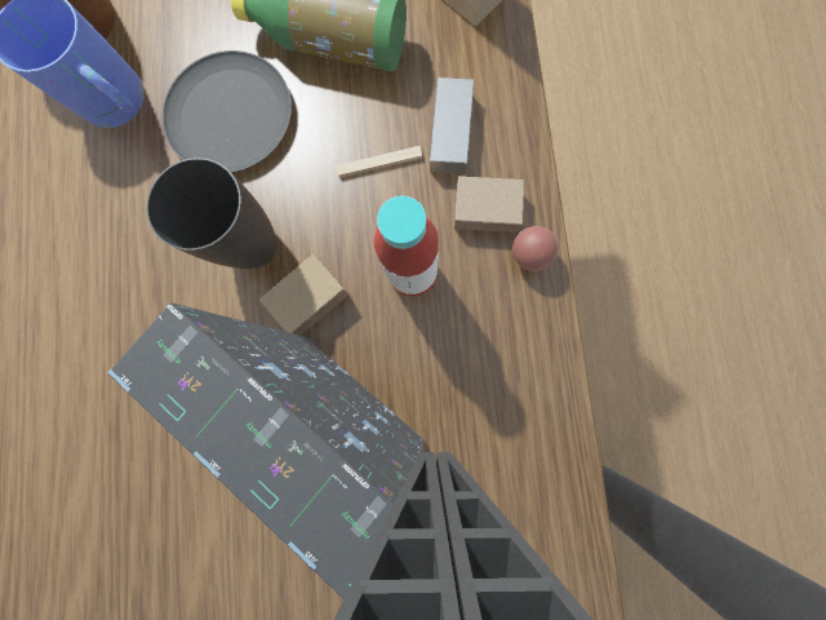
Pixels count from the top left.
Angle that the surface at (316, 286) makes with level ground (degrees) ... 0
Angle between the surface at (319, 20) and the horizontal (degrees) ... 41
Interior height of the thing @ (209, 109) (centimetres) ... 0.8
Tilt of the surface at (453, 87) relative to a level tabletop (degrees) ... 0
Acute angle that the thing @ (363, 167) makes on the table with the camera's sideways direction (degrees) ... 13
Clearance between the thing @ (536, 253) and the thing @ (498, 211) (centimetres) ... 0.4
